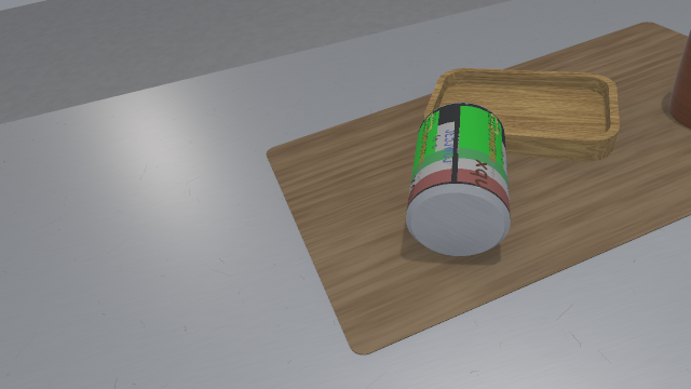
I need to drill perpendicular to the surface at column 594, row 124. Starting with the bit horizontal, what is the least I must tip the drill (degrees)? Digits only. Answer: 90
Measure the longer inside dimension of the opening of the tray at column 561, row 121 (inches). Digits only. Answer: 6
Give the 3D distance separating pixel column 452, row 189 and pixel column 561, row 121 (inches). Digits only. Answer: 8
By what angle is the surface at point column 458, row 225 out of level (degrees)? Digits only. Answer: 90
